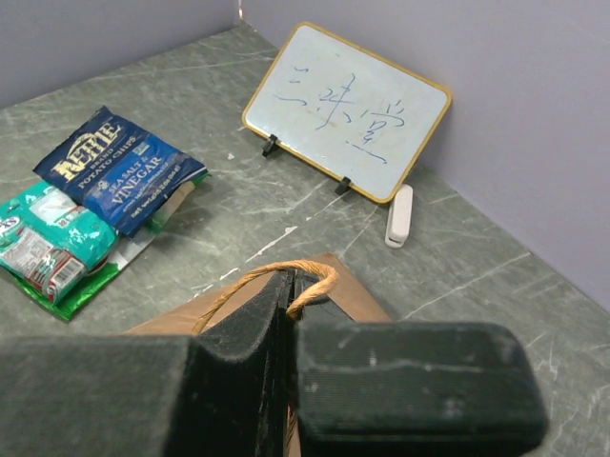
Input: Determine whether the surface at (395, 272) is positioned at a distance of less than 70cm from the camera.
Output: Yes.
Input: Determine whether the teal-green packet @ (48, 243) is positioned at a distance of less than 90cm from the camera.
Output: Yes.
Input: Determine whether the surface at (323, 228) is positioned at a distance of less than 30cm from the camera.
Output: No.
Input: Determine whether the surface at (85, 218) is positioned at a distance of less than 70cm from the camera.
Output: Yes.
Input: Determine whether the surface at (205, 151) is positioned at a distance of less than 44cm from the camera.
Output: No.
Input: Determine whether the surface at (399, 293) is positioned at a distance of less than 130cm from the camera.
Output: Yes.
